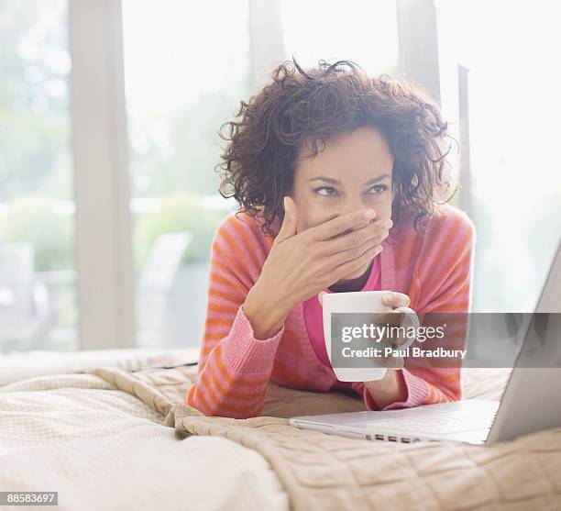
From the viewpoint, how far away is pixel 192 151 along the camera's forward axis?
2672mm

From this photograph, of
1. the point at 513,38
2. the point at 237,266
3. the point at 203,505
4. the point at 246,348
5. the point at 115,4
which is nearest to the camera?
the point at 203,505

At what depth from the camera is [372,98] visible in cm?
96

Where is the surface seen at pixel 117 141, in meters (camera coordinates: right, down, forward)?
(-0.58, -0.41, 2.60)

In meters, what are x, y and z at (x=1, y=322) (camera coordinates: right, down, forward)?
(-1.00, 0.24, 2.60)

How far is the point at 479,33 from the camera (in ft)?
6.63

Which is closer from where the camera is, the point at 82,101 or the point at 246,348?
the point at 246,348

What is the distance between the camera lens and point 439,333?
1.08 m

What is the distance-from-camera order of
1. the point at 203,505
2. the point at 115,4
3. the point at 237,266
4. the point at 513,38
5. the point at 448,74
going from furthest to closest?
1. the point at 115,4
2. the point at 513,38
3. the point at 448,74
4. the point at 237,266
5. the point at 203,505

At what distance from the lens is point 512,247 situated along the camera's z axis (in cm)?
263

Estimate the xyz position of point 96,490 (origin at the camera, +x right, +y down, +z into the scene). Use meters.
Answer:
(-0.16, 0.21, 0.64)

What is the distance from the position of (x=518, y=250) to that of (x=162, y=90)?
55.9 inches

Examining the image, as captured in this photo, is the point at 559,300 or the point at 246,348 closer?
the point at 559,300

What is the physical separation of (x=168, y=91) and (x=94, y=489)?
217 centimetres

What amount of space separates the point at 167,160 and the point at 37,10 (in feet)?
2.34

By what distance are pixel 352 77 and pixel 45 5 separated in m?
2.01

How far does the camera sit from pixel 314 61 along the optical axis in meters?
1.12

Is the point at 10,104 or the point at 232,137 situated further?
the point at 10,104

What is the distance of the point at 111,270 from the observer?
263cm

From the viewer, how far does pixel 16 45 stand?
264 cm

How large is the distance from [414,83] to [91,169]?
1.75 metres

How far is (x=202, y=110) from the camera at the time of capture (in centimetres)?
266

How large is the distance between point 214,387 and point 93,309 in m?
1.77
